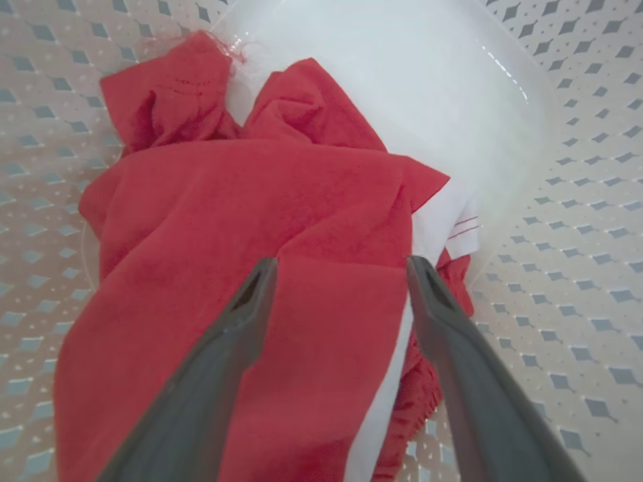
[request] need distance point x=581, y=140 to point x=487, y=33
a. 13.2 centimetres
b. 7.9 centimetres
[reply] b.
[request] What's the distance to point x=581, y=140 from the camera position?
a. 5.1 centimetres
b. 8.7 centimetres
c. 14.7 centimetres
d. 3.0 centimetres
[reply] c.
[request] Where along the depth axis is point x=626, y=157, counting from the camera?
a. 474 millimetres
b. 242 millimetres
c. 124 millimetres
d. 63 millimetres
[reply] c.
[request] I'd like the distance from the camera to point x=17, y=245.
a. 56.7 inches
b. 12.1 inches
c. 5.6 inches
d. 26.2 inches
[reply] c.
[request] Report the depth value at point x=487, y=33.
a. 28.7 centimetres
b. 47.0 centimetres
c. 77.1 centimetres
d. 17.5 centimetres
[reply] d.
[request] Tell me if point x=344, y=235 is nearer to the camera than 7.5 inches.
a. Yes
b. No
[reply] a.
